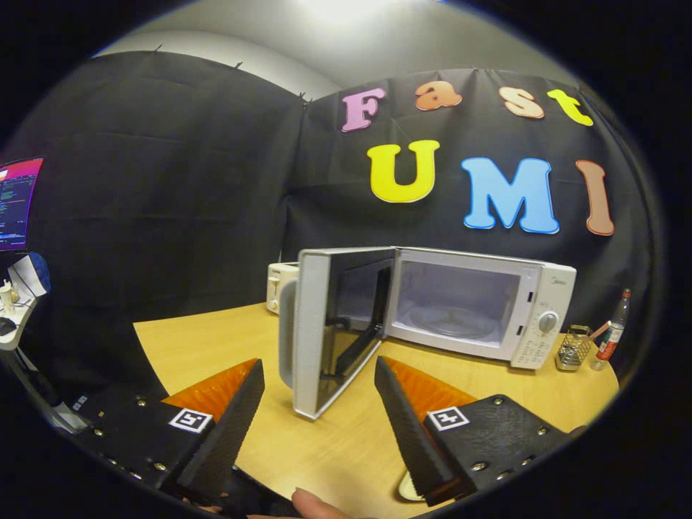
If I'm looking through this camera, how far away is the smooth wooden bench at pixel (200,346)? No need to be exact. 38 cm
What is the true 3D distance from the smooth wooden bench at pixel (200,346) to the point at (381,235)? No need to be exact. 73 cm
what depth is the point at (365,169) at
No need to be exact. 93 cm
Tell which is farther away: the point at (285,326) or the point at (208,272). the point at (208,272)
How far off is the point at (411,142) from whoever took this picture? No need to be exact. 82 cm
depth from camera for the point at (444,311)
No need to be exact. 58 cm
